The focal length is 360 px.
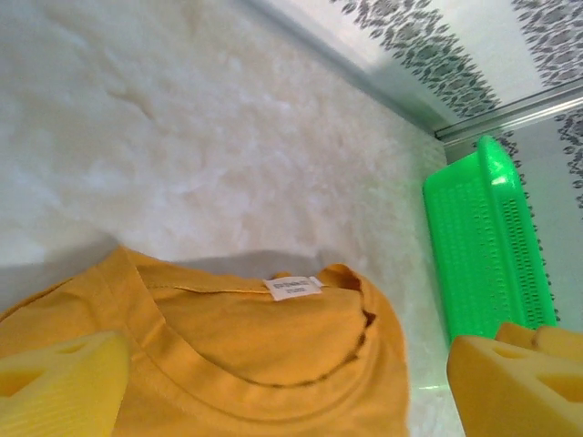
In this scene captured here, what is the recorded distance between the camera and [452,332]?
1.594 ft

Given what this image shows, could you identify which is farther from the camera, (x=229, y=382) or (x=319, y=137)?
(x=319, y=137)

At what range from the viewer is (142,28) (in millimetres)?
225

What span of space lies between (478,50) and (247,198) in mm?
409

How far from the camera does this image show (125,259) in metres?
0.174

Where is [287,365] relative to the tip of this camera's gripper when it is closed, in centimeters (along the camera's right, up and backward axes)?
(0.0, -4.5, -10.3)

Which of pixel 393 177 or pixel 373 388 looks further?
pixel 393 177

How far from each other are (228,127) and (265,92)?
0.063 metres

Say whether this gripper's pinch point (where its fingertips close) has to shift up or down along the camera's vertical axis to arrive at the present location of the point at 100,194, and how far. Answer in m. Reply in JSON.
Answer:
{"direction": "up", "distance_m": 0.048}

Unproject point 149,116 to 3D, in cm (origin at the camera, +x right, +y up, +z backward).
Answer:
(-8.2, 6.3, -21.6)

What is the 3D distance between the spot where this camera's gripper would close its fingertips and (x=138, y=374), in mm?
96

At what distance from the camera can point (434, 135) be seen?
0.697 meters

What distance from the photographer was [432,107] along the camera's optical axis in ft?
1.998

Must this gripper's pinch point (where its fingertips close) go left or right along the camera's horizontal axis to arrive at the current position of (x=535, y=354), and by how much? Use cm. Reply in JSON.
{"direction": "right", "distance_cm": 5.4}

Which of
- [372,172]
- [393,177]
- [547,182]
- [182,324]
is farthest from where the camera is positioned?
[547,182]

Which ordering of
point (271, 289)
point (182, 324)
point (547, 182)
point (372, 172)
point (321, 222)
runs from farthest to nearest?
point (547, 182) → point (372, 172) → point (321, 222) → point (271, 289) → point (182, 324)

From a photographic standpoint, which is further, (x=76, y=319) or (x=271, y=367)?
(x=271, y=367)

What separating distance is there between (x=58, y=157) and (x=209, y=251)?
9.8 centimetres

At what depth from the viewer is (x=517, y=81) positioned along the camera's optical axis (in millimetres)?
558

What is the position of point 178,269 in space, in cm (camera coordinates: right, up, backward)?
(-6.0, -2.7, -20.0)

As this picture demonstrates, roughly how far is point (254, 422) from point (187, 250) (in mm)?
101

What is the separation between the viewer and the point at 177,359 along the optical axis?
0.160 m

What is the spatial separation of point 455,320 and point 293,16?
1.399 ft

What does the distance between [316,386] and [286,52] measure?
290 mm

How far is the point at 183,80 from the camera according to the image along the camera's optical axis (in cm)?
24.1

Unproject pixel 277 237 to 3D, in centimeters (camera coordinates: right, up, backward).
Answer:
(-0.6, -1.2, -27.8)

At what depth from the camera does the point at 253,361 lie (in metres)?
0.184
